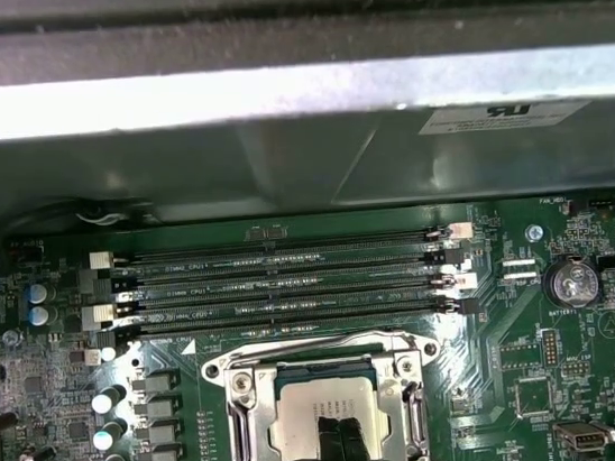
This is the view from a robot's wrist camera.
Before the grasp: does the coin battery fit within a 1 cm grip aperture? Answer: No.
depth from camera for the coin battery
(in cm) Digits only. Answer: 18.8
Work out how far the coin battery @ [571, 280] is from the cpu cover @ [324, 362]. (in cm) Digits only. Answer: 11.1
